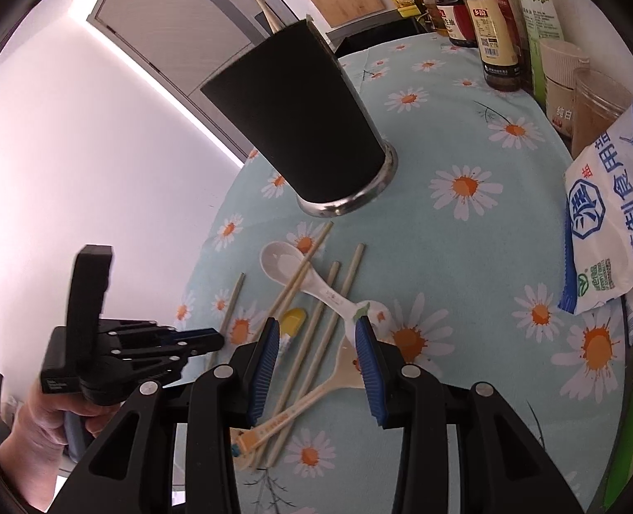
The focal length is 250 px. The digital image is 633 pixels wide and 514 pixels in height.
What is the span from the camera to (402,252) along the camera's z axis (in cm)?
18.2

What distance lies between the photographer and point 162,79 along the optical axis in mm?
1057

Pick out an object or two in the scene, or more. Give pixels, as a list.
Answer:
- salt bag (607,219)

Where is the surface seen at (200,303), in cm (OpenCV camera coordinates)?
(-14.6, 5.8, 29.2)

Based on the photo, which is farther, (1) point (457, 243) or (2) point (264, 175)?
(2) point (264, 175)

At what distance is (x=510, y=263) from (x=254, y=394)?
16.4 centimetres

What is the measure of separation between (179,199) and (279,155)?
144.6 centimetres

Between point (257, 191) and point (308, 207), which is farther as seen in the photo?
point (257, 191)

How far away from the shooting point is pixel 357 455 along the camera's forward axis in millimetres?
123

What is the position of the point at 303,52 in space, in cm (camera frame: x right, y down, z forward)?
(-0.9, -13.9, 13.0)

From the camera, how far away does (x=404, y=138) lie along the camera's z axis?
0.242 meters

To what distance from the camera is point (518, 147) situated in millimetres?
158

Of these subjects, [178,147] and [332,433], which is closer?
[332,433]

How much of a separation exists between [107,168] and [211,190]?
2.420 feet

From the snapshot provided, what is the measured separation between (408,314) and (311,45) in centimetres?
19.7

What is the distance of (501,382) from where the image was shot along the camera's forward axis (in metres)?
0.102

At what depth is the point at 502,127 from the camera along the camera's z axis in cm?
17.6

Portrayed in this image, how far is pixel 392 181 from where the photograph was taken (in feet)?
0.724
